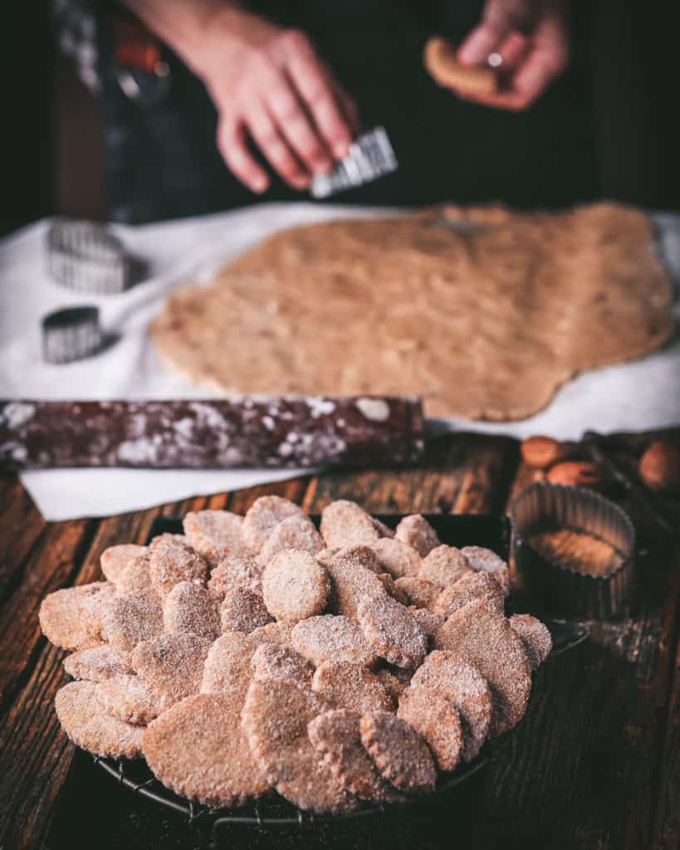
Q1. the fluted metal tart tin at (565,575) how wide
Measure in centimetres. Just the number.
A1. 6.8

Q2. which of the metal cookie cutter at (359,165) and the fluted metal tart tin at (565,575) does the camera see from farther away
A2. metal cookie cutter

Q3. The metal cookie cutter at (359,165) — real length, in centimetres? Just the number.
A3. 7.2

Q4. If I set the rolled out cookie dough beside the almond at (575,474), which one is bigger?
A4. rolled out cookie dough

Q5. What is the maximum extent of the pile of cookie, in centimetres? Just the number.
A5. 22.8

Q6. What's the 3D distance the rolled out cookie dough at (427,310) to the metal cookie cutter at (359,165), in centimetres? Just the number.
A6. 12.3

Q7. Between the pile of cookie and the rolled out cookie dough, which is further from where the shot was taken?
A7. rolled out cookie dough

